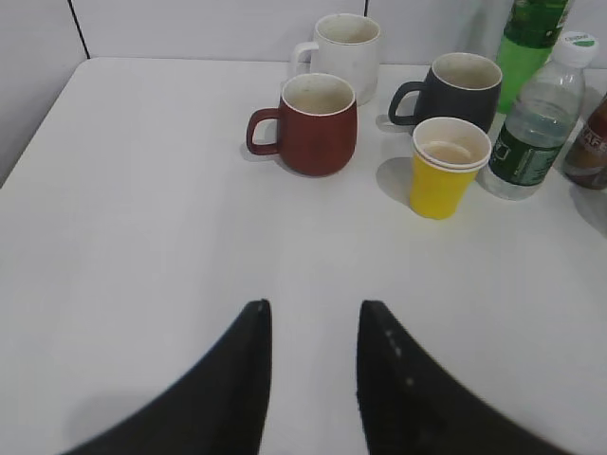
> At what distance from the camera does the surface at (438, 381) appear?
About 81 mm
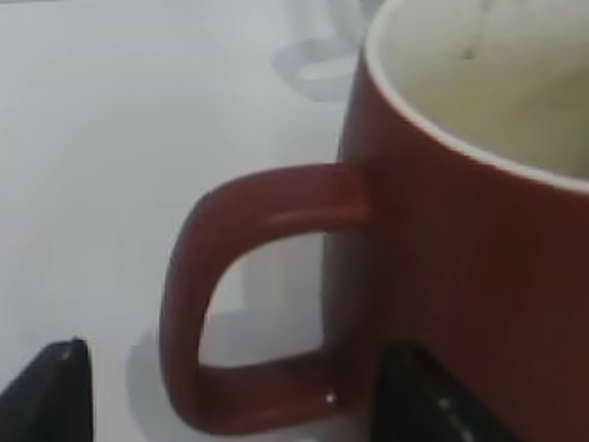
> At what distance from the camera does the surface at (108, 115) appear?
About 273 mm
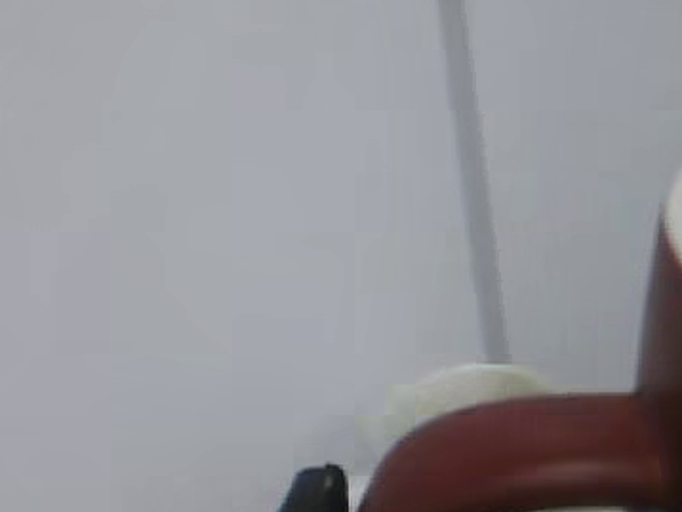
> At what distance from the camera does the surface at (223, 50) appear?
About 405 mm
